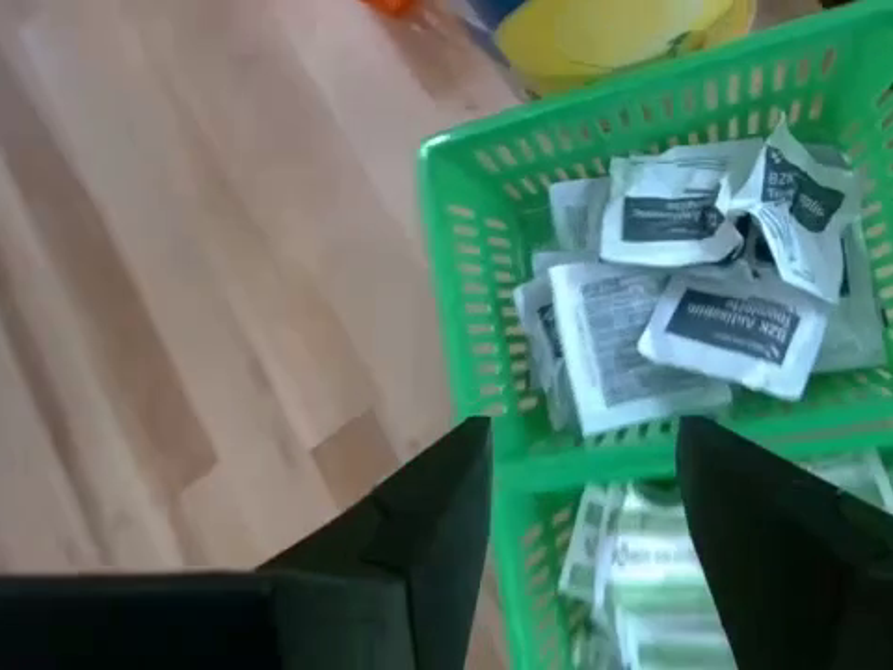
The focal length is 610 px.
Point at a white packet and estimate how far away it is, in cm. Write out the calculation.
Location: (737, 332)
Edge pixels: (658, 303), (817, 349)
Size in pixels = √((817 − 658)² + (349 − 303)²) = 166 px
Actual size ≈ 4.9 cm
Distance = focal length × actual size / size in pixels = 610 × 4.9 / 166 = 18.0 cm
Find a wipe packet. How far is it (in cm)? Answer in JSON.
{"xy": [666, 231], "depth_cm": 19.2}
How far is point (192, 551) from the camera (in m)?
0.281
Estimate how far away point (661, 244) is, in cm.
19.1
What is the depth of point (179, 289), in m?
0.293
